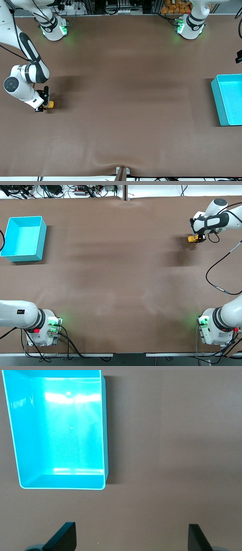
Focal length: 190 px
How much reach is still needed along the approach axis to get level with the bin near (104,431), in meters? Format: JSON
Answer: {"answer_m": 0.374}
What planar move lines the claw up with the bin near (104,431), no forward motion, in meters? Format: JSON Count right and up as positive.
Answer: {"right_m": -0.101, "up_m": 0.117}
